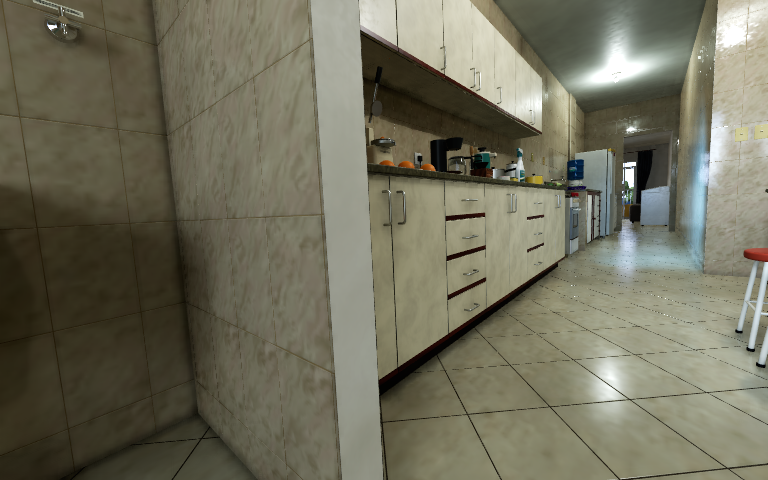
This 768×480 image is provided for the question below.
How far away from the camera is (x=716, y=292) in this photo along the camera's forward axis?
2.333 m

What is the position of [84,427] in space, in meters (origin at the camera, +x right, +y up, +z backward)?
(-0.917, -0.574, -0.939)

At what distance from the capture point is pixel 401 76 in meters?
1.806

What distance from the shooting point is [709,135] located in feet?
9.317

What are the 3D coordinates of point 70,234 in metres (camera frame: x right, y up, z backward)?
(-0.926, 0.016, -0.906)

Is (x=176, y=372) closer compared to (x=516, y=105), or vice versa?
(x=176, y=372)

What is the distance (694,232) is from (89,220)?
5267 mm

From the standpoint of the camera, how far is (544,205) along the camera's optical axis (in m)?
2.776

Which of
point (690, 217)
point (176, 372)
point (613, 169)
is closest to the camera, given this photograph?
point (176, 372)

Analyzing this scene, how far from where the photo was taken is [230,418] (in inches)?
37.74

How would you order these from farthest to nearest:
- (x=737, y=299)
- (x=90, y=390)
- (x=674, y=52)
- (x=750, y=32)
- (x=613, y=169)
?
(x=613, y=169) → (x=674, y=52) → (x=750, y=32) → (x=737, y=299) → (x=90, y=390)

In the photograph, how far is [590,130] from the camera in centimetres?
734.0

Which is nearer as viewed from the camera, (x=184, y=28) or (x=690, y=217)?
(x=184, y=28)

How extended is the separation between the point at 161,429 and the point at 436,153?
1.872m

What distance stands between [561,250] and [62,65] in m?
3.837

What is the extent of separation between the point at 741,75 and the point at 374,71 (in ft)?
10.743

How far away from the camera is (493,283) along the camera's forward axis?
1917mm

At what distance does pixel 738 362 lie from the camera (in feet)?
4.433

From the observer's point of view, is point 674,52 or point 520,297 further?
point 674,52

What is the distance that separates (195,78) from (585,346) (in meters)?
1.982

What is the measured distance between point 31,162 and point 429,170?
1252mm

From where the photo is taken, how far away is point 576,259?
3.930 meters

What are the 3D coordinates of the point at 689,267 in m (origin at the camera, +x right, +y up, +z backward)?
(3.181, -0.286, -3.193)
